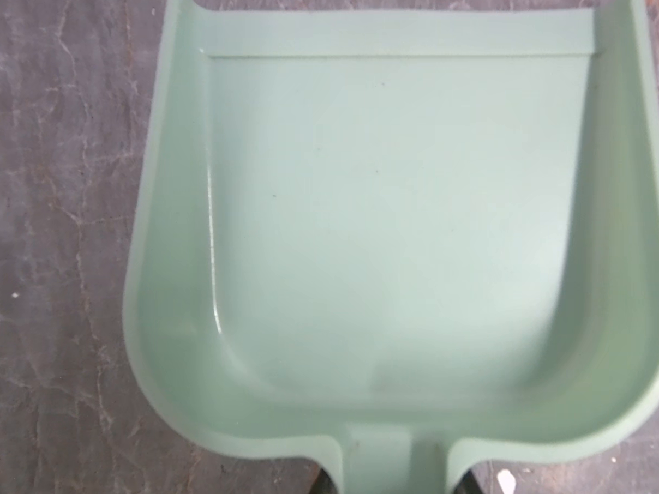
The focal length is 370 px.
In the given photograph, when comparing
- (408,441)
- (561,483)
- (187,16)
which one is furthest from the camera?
(187,16)

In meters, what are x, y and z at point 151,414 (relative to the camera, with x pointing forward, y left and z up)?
(0.134, 0.058, -0.053)

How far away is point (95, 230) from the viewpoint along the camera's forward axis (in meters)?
0.14

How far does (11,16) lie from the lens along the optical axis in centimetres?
14.9

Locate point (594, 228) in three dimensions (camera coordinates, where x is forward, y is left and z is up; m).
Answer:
(0.098, -0.080, 0.005)

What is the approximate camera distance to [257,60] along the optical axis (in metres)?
0.13

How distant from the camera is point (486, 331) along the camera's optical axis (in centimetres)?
10.4

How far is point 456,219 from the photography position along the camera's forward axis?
10.8cm

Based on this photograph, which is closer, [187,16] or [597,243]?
[597,243]

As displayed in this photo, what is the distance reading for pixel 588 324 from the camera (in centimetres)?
9.5

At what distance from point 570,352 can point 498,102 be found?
0.245 ft

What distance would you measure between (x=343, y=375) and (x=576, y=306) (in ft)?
0.24

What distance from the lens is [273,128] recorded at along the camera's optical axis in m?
0.12

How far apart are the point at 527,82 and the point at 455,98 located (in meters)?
0.02

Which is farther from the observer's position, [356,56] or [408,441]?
[356,56]

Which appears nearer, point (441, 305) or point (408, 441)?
point (408, 441)

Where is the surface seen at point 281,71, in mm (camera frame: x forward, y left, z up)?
(125, 14, 53)

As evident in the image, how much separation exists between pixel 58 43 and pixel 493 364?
0.573ft

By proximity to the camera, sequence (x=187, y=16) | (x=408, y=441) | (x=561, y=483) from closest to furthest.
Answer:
1. (x=408, y=441)
2. (x=561, y=483)
3. (x=187, y=16)

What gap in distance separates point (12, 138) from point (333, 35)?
114 mm

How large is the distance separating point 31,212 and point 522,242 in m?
0.16

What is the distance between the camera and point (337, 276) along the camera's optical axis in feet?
0.38

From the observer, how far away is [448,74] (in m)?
0.11
